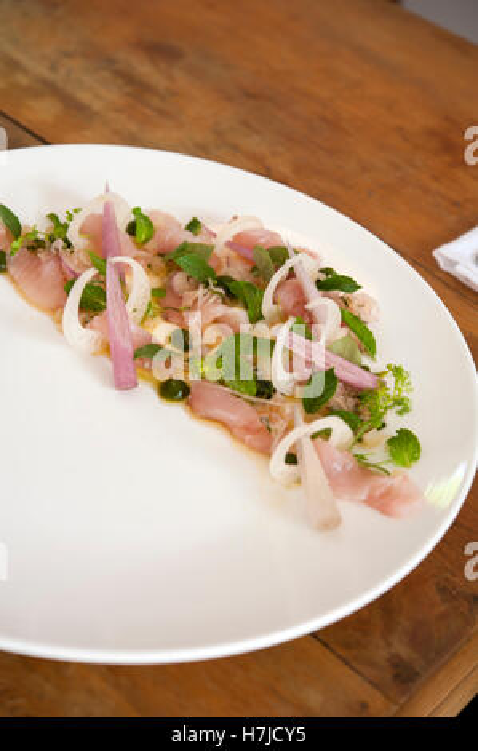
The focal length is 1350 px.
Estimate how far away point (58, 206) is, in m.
0.662
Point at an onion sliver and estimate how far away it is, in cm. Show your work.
Pixel: (74, 318)
Endpoints: (77, 278), (82, 350)
Size in the image = sqrt((82 - 77)^2 + (350 - 278)^2) = 72 px
Actual size: about 3.2 cm
Depth = focal length * actual size / size in the image = 1350 * 3.2 / 72 = 60.0 cm
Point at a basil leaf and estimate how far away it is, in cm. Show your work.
Pixel: (360, 331)
Endpoints: (342, 309), (376, 350)
Size in the image = sqrt((376 - 342)^2 + (350 - 309)^2) = 53 px
Actual size: about 2.4 cm
Depth = focal length * actual size / size in the image = 1350 * 2.4 / 53 = 61.1 cm
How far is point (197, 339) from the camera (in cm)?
60.5
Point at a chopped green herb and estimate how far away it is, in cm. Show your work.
Pixel: (386, 398)
Endpoints: (357, 440), (406, 371)
Size in the image = sqrt((406 - 357)^2 + (440 - 371)^2) = 85 px
Actual size: about 3.6 cm
Depth = focal length * actual size / size in the image = 1350 * 3.6 / 85 = 57.2 cm
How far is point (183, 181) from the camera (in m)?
0.683
